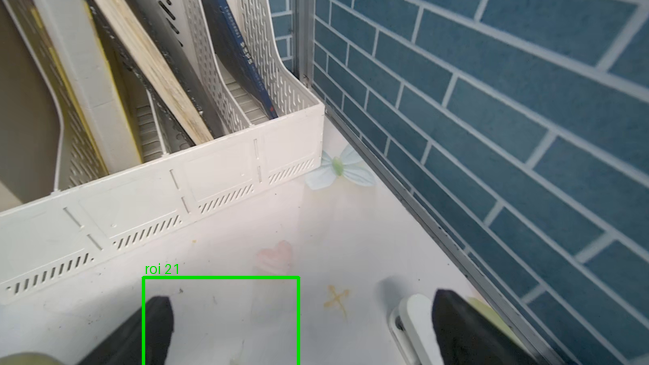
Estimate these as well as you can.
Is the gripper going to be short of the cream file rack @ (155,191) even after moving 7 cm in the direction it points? Yes
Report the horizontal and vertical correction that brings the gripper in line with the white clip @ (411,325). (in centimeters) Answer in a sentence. Correction is 8 cm to the right and 11 cm down.
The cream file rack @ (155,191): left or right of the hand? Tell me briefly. Left, I think.
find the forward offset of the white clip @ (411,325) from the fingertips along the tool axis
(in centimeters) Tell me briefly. The white clip @ (411,325): 6 cm.
